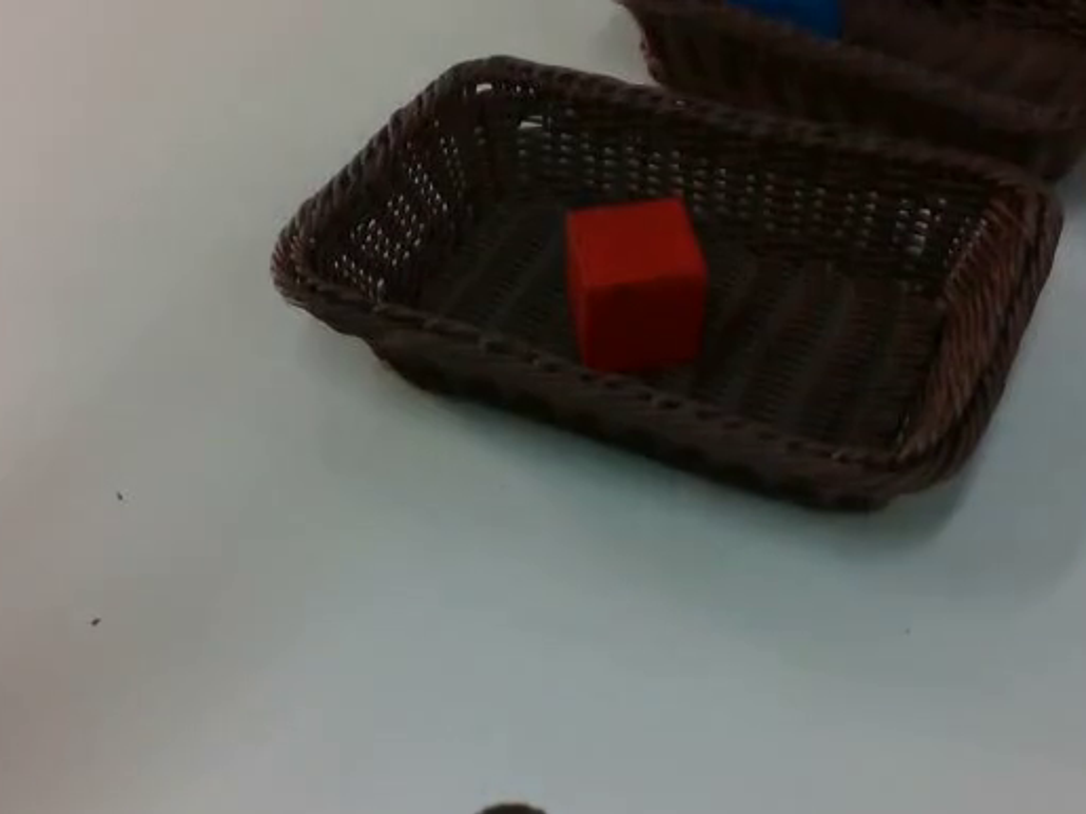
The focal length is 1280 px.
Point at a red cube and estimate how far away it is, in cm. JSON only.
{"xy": [637, 264], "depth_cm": 51.1}
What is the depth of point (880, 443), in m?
0.508
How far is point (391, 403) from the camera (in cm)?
56.0
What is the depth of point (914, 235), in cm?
56.0
